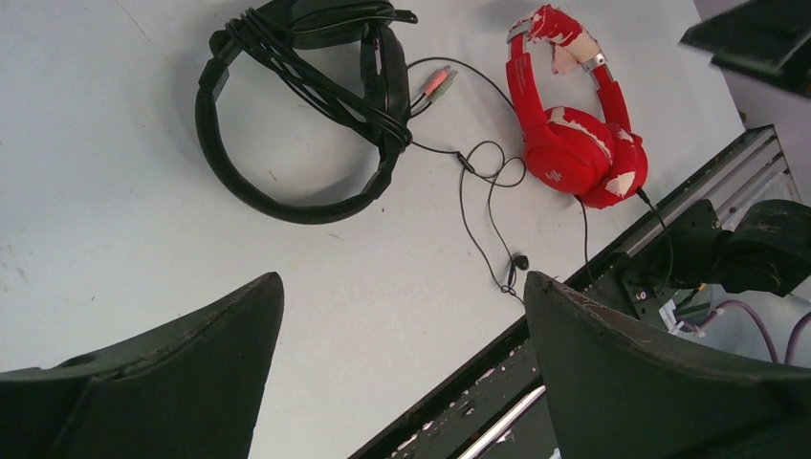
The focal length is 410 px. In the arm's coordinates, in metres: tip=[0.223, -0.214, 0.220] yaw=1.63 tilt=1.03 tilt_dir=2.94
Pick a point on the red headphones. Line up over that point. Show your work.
Red headphones: pixel (586, 158)
Going straight down, the gripper lands at: (307, 274)
Gap right in the image ≈ 0.239 m
Gap up in the image ≈ 0.103 m
Image right, in the arm's axes = (cos(yaw), sin(yaw)) = (cos(1.63), sin(1.63)) = (-0.059, 0.998)
Image up, in the arm's axes = (-sin(yaw), cos(yaw)) = (-0.998, -0.059)
Move = gap right × image right + gap up × image up = 0.239 × (-0.059, 0.998) + 0.103 × (-0.998, -0.059) = (-0.117, 0.232) m
Target = tip + move = (0.223, -0.214) + (-0.117, 0.232) = (0.106, 0.018) m
Distance to move = √((-0.117)² + 0.232²) = 0.260 m
Lined up to begin with (within 0.02 m)? 0.260 ≥ 0.02, so no
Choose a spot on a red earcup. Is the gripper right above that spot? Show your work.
Red earcup: pixel (626, 177)
Going straight down, the gripper lands at: (307, 274)
Gap right in the image ≈ 0.280 m
Gap up in the image ≈ 0.088 m
Image right, in the arm's axes = (cos(yaw), sin(yaw)) = (cos(1.63), sin(1.63)) = (-0.059, 0.998)
Image up, in the arm's axes = (-sin(yaw), cos(yaw)) = (-0.998, -0.059)
Move = gap right × image right + gap up × image up = 0.280 × (-0.059, 0.998) + 0.088 × (-0.998, -0.059) = (-0.104, 0.274) m
Target = tip + move = (0.223, -0.214) + (-0.104, 0.274) = (0.119, 0.060) m
Distance to move = √((-0.104)² + 0.274²) = 0.293 m
Lined up (within 0.02 m)? 0.293 ≥ 0.02, so no
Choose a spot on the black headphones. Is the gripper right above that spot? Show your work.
Black headphones: pixel (305, 24)
Going straight down, the gripper lands at: (307, 274)
Gap right in the image ≈ -0.013 m
Gap up in the image ≈ 0.185 m
Image right, in the arm's axes = (cos(yaw), sin(yaw)) = (cos(1.63), sin(1.63)) = (-0.059, 0.998)
Image up, in the arm's axes = (-sin(yaw), cos(yaw)) = (-0.998, -0.059)
Move = gap right × image right + gap up × image up = -0.013 × (-0.059, 0.998) + 0.185 × (-0.998, -0.059) = (-0.184, -0.024) m
Target = tip + move = (0.223, -0.214) + (-0.184, -0.024) = (0.039, -0.238) m
Distance to move = √((-0.184)² + (-0.024)²) = 0.186 m
Lined up (within 0.02 m)? 0.186 ≥ 0.02, so no
